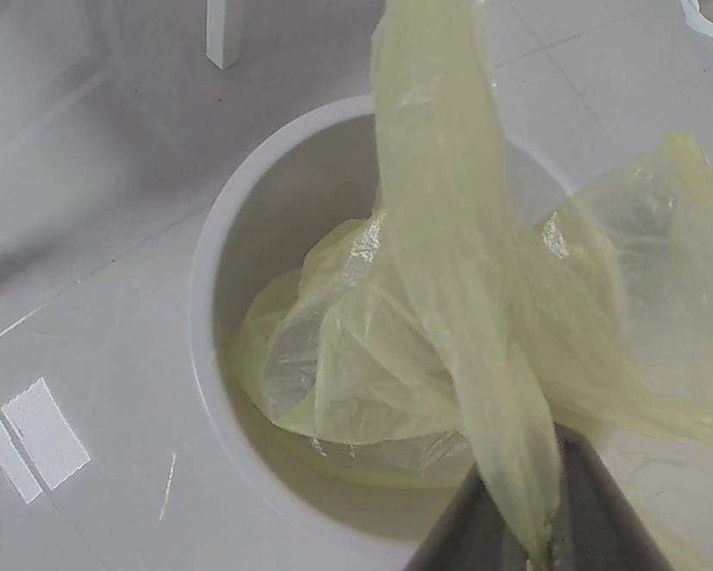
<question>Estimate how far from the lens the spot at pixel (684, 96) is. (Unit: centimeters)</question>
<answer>That's 69.0 cm.</answer>
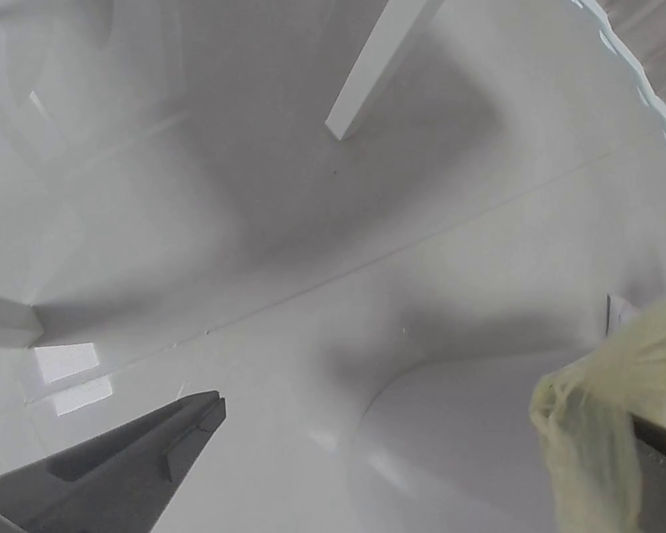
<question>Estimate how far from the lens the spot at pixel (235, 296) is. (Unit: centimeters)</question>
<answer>That's 28.0 cm.</answer>
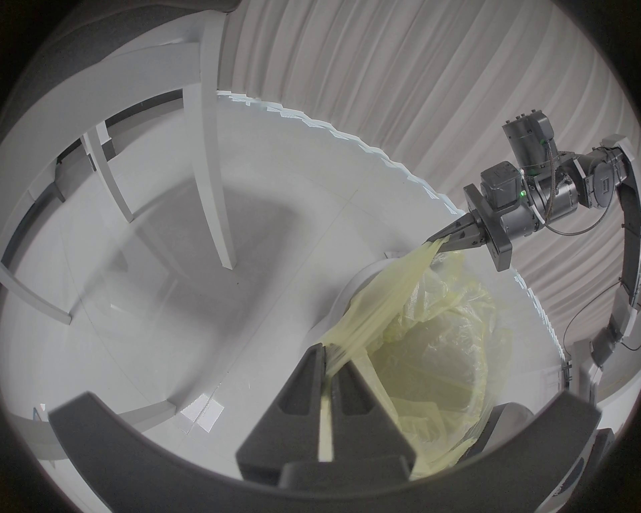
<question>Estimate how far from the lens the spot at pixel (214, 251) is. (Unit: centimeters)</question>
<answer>That's 38.6 cm.</answer>
